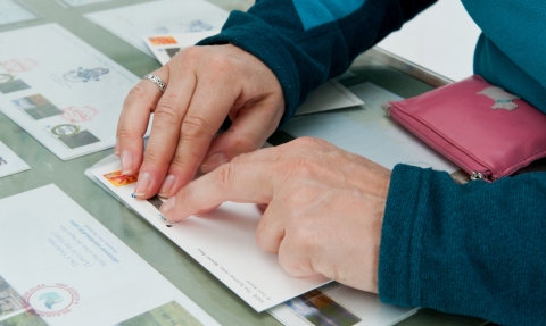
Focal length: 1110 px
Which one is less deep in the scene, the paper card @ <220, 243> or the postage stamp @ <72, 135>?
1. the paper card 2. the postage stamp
1.
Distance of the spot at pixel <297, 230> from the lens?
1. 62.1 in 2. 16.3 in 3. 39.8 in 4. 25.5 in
4.
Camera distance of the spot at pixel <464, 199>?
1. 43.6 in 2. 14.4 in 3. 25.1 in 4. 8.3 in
3.
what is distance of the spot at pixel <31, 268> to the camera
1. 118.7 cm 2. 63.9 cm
2.
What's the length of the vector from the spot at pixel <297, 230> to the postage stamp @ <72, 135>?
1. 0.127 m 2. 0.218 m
2.
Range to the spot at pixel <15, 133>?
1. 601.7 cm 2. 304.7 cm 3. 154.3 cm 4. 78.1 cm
4.
